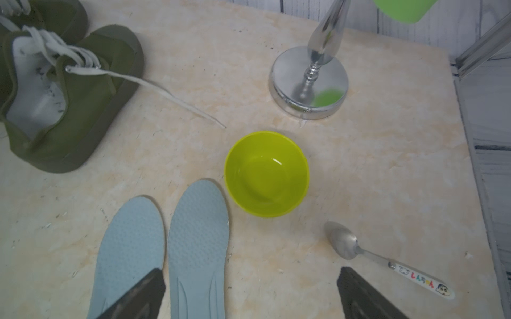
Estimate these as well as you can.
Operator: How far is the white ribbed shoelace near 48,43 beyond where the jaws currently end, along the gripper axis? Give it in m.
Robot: Still 0.212 m.
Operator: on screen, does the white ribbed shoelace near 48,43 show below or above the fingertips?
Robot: The white ribbed shoelace near 48,43 appears above the fingertips in the picture.
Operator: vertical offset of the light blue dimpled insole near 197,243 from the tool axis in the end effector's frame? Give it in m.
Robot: Move 0.108 m down.
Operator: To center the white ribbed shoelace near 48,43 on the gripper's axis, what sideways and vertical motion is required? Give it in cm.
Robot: You'd move 26.8 cm left and 11.9 cm up.
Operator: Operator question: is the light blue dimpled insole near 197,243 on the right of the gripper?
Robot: No
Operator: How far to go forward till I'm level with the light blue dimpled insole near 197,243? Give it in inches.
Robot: Something like 4.5 in.
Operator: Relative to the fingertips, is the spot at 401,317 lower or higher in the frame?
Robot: The spot at 401,317 is lower in the frame.
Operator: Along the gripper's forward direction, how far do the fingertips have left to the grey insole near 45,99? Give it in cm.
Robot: Around 18.9 cm forward.
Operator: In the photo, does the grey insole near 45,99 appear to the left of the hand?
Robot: Yes
